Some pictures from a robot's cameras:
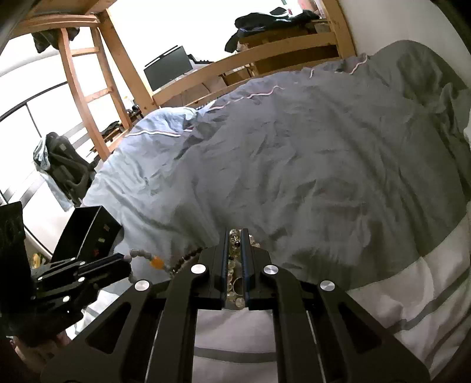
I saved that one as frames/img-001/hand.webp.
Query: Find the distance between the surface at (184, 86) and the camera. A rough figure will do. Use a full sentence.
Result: From the viewpoint of this photo, the surface at (184, 86) is 30 inches away.
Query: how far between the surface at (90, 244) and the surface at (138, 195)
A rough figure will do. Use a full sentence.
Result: The direct distance between the surface at (90, 244) and the surface at (138, 195) works out to 6 inches.
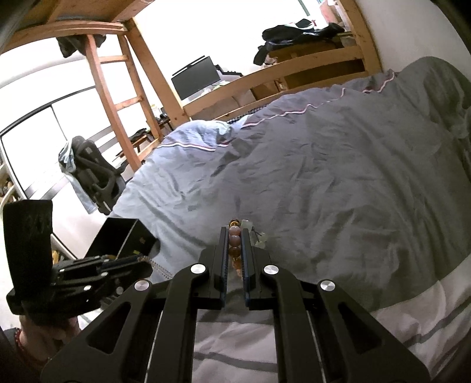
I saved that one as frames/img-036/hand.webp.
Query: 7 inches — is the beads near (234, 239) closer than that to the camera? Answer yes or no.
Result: Yes.
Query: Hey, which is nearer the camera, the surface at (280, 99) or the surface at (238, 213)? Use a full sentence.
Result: Between the surface at (280, 99) and the surface at (238, 213), the one that comes first in depth is the surface at (238, 213).
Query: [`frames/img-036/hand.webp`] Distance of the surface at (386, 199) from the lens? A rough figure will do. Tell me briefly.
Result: The surface at (386, 199) sits 6 inches from the camera.
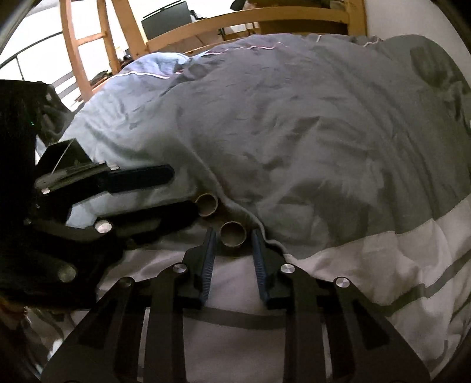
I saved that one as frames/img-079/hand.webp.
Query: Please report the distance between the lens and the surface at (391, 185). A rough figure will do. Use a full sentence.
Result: From the viewpoint of this photo, the surface at (391, 185) is 4 inches away.
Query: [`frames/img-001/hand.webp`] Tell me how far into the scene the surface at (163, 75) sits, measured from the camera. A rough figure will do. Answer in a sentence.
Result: The camera's distance to the surface at (163, 75) comes out to 62 inches.
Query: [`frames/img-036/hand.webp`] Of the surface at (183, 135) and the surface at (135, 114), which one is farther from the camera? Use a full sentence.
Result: Comparing how far the surface at (135, 114) and the surface at (183, 135) are from the camera, the farther is the surface at (135, 114).
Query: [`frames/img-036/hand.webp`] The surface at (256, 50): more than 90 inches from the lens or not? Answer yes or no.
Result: No.
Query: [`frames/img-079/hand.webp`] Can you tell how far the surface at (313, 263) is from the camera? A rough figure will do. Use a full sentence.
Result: The camera is separated from the surface at (313, 263) by 3 inches.
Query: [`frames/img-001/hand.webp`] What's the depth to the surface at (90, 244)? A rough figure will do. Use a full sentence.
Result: As far as I can tell, the surface at (90, 244) is 9 inches from the camera.
